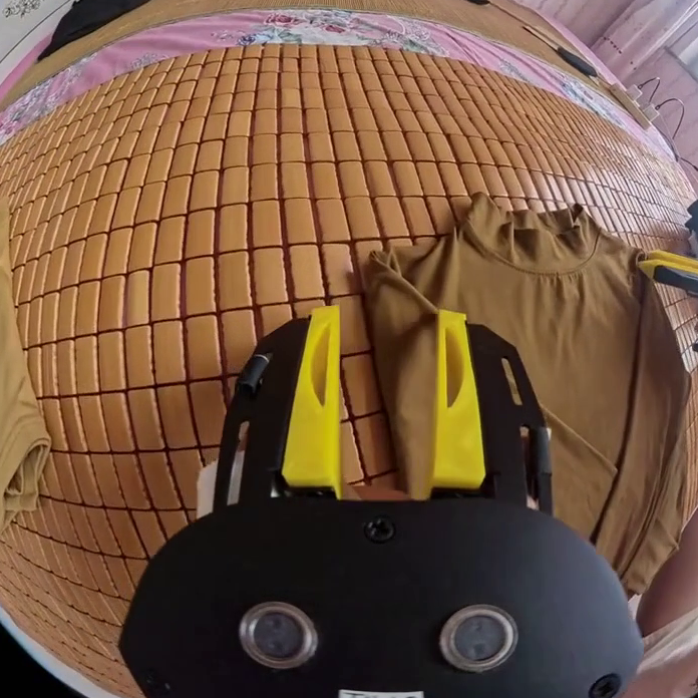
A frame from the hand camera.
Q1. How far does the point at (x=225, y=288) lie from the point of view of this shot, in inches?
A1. Looks like 7.4 inches.

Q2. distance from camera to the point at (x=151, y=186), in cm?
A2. It's about 19.2 centimetres away.

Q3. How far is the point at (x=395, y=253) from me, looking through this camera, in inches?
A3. Roughly 8.1 inches.

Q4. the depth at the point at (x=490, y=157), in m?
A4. Estimated at 0.238 metres.

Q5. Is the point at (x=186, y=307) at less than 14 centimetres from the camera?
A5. No.

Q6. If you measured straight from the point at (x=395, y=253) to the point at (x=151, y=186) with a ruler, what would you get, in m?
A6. 0.225 metres or so.

